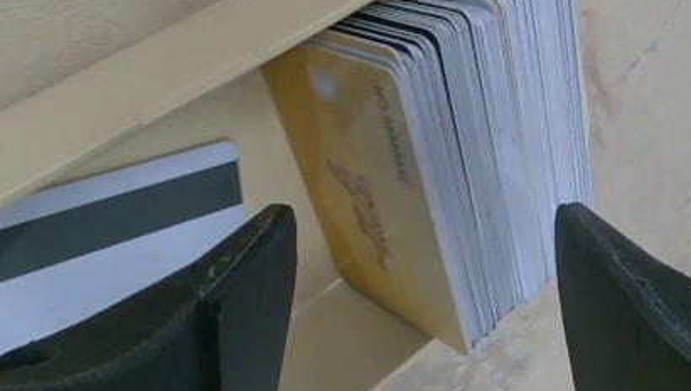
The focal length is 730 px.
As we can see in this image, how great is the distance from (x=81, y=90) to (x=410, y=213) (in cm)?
7.5

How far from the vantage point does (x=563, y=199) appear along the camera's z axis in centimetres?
18.4

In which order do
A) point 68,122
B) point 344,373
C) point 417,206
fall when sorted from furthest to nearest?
point 344,373 → point 417,206 → point 68,122

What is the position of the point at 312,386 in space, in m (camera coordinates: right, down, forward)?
(-0.008, 0.051, 0.202)

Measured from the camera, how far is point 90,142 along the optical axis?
0.433ft

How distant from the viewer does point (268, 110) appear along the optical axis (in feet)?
0.634

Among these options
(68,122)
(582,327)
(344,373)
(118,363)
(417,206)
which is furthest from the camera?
(344,373)

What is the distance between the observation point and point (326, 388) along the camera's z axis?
0.200 meters

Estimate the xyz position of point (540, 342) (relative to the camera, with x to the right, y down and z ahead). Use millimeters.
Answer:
(85, 64, 314)

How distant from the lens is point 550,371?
329mm

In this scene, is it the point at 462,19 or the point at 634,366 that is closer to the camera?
the point at 634,366

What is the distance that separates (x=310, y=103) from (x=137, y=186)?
46mm

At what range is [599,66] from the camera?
0.263 m

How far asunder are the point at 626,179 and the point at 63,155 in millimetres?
240

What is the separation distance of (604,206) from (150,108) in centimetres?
22.0

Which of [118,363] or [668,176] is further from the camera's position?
[668,176]

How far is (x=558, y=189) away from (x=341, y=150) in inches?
2.20

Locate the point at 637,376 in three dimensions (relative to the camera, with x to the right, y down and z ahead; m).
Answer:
(0.036, 0.022, 0.089)

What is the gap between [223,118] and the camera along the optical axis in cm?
18.7

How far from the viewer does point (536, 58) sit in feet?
0.526

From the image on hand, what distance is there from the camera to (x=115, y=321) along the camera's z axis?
0.093 metres

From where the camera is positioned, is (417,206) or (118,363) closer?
(118,363)

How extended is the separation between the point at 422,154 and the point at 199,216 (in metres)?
0.067
